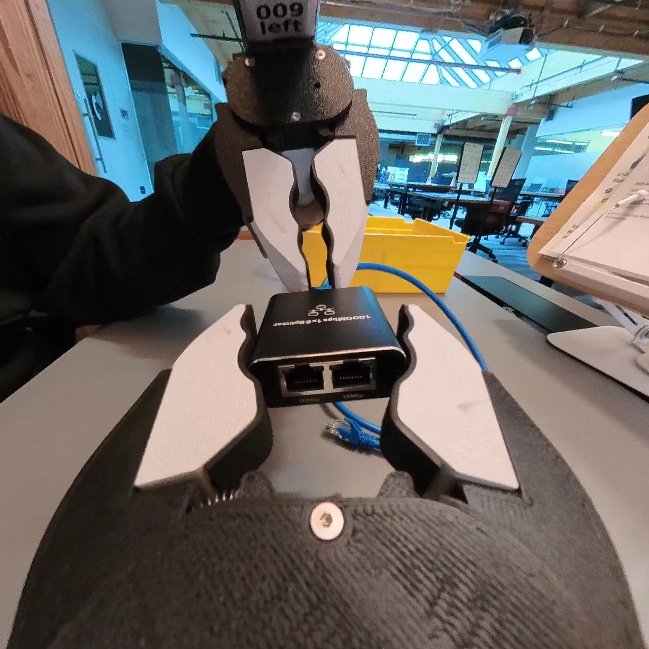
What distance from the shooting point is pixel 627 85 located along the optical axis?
4.919 metres

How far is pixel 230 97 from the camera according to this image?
156 mm

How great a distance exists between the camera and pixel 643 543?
0.526ft

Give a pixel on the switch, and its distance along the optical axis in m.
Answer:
[325, 324], 0.107 m

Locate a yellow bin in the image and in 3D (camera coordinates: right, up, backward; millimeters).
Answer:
(408, 252), at (136, 116, -452)

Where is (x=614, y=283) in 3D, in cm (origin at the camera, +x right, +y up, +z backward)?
(27.3, 3.8, -26.1)

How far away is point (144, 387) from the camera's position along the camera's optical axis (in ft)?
0.827

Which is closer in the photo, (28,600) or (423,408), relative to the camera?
(28,600)

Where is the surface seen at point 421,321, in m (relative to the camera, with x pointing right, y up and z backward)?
(0.039, 0.001, -0.112)

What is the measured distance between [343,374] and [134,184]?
5.729 m

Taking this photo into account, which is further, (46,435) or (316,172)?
(46,435)

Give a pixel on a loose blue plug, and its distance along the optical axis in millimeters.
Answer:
(348, 433), 212 millimeters

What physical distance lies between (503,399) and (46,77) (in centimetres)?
105.8

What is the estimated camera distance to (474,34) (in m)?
4.136

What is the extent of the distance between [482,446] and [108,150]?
539.8 cm

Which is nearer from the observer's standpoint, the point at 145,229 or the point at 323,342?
the point at 323,342

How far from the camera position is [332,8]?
4010mm

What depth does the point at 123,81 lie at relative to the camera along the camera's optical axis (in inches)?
164.23

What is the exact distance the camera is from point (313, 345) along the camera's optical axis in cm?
9.5

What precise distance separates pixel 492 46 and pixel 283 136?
5.927 meters
